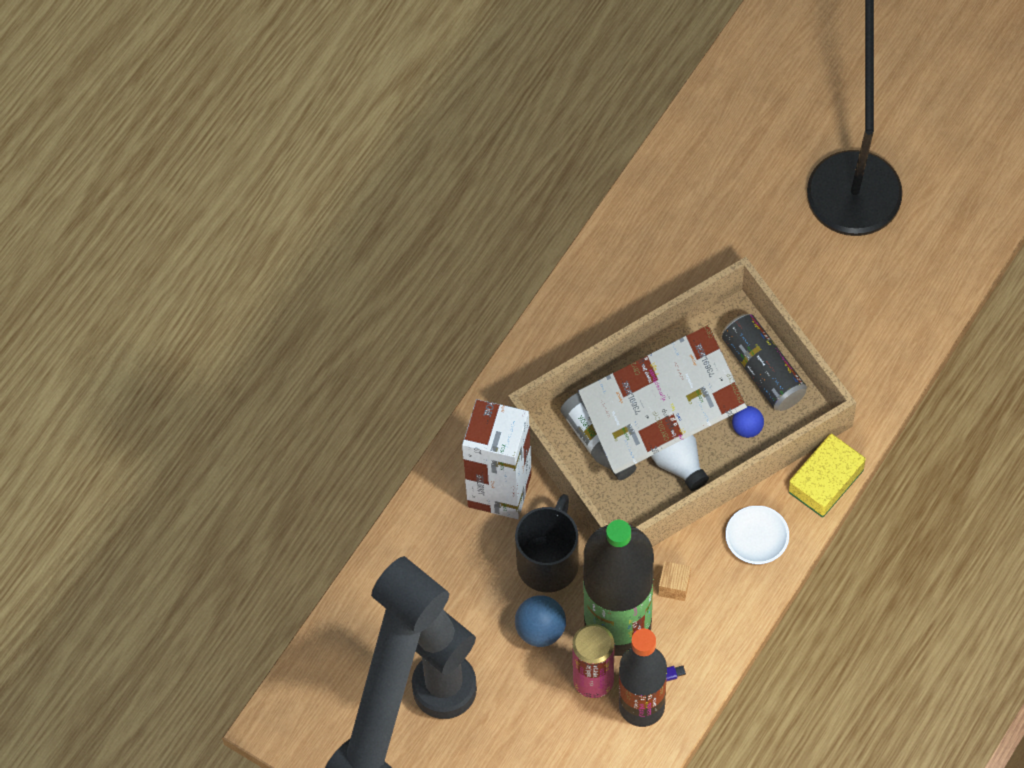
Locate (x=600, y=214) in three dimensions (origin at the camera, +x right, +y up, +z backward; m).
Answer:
(0.122, 0.235, -4.720)

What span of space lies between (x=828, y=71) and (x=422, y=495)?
2.820 feet

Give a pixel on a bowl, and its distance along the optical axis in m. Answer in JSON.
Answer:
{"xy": [757, 534], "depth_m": 4.502}

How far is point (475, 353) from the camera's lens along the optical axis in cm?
543.5

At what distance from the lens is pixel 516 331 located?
4.645 meters

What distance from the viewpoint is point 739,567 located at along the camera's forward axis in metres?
4.487

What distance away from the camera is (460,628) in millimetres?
4238

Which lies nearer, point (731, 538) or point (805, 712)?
point (731, 538)

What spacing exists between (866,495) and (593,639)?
3.653ft

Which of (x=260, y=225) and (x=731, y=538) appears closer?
(x=731, y=538)

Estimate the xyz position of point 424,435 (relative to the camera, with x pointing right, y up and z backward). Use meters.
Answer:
(-0.138, -0.081, -5.375)

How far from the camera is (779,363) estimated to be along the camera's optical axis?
14.938 ft

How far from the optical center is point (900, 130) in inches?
187.63

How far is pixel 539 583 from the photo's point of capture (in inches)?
175.33

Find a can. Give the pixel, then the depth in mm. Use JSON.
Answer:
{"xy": [593, 661], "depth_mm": 4294}

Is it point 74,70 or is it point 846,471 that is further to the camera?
point 74,70

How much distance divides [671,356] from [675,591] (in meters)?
0.314

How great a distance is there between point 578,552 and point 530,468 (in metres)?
0.144

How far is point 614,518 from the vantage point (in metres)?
4.518
